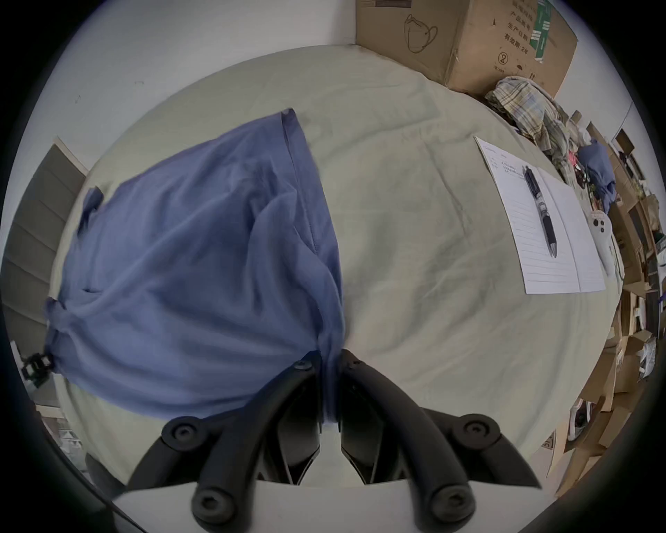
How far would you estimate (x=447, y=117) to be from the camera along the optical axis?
0.200m

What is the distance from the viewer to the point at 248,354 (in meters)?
0.115

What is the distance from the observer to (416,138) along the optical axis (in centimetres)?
17.6

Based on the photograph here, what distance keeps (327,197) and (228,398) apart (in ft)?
0.553

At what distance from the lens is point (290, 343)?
4.58 inches

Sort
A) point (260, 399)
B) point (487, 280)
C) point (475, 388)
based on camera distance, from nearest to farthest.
1. point (260, 399)
2. point (475, 388)
3. point (487, 280)

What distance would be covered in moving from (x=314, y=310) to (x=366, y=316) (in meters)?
0.033

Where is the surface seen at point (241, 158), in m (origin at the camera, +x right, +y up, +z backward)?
(-0.090, 0.106, -0.161)

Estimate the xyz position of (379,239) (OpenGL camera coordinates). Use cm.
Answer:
(3.3, 1.9, -13.6)

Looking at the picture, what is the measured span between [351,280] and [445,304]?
0.225 ft

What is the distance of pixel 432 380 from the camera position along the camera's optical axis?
0.105 m

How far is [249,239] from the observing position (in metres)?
0.139

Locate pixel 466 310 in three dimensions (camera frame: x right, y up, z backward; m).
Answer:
(0.096, -0.031, -0.118)

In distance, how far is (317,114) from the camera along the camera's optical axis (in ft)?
0.638

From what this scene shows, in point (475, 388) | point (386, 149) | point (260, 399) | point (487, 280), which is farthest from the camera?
point (386, 149)

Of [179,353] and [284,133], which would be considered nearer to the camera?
[179,353]

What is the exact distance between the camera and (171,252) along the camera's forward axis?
132mm

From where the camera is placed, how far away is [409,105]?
206 millimetres

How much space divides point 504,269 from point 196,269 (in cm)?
25.4

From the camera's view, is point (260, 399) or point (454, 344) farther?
point (454, 344)

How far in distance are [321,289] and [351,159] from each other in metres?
0.121

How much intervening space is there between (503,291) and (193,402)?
257mm

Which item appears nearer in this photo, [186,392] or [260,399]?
[260,399]
